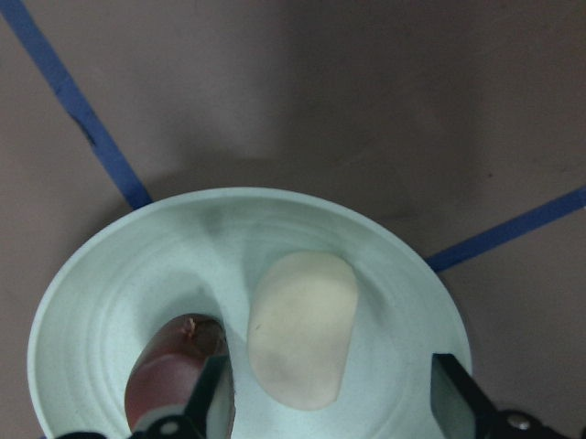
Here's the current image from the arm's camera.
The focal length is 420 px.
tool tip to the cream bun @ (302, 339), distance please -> ~1.6cm
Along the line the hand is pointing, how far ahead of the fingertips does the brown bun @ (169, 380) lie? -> ~1.0cm
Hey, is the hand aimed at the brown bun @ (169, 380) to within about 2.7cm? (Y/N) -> N
